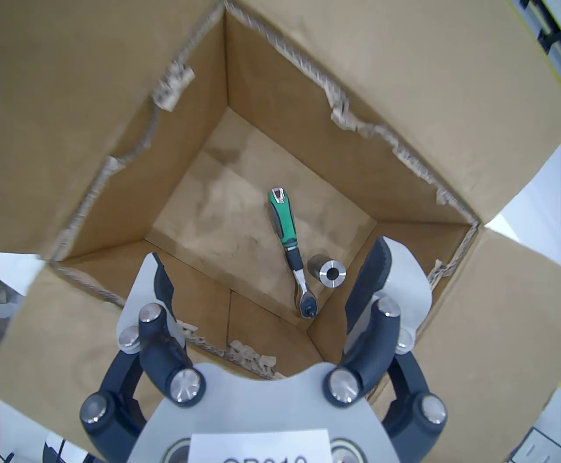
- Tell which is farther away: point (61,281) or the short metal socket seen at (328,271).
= short metal socket seen at (328,271)
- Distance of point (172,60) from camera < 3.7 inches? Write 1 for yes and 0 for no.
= 0
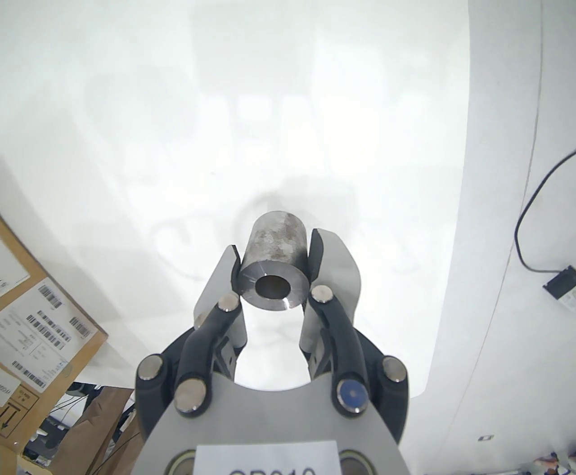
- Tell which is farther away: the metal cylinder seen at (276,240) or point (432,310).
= point (432,310)
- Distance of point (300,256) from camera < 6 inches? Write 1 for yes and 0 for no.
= 1
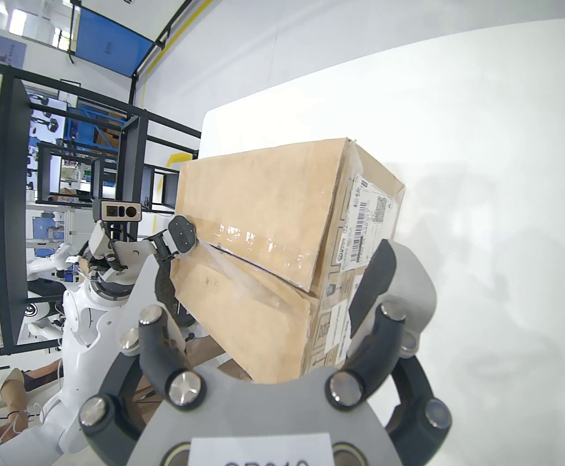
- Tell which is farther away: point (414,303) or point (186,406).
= point (414,303)
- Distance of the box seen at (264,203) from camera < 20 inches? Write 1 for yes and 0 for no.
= 1
